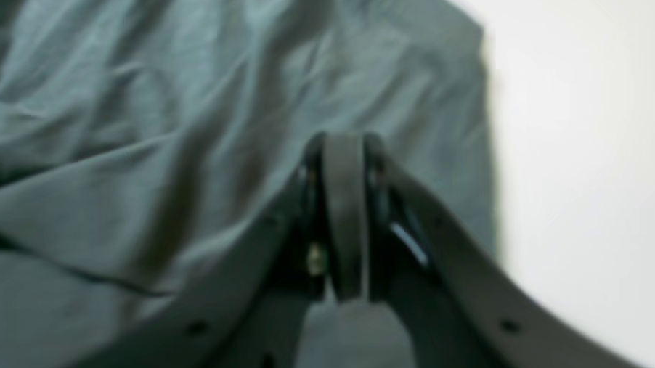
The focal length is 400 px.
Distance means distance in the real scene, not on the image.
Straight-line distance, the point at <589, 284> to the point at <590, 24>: 4.8 inches.
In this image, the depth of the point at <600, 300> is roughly 5.9 inches.
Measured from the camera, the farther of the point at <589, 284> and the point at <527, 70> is the point at <527, 70>.
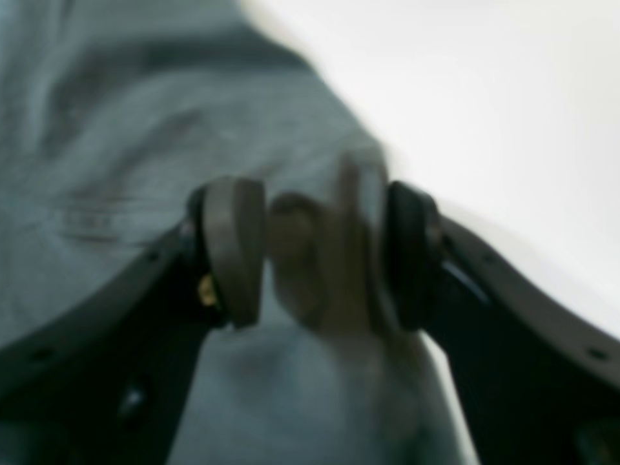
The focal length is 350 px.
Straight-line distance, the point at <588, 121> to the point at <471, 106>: 1.4 inches.
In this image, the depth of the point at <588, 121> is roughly 4.2 inches.
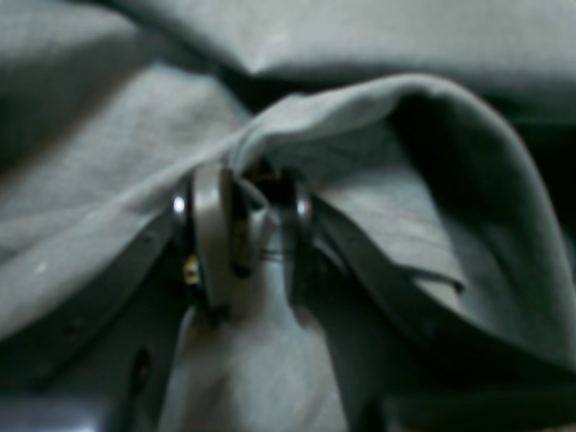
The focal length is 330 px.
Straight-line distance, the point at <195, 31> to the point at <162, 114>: 1.2 inches.
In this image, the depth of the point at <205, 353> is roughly 3.9 inches.
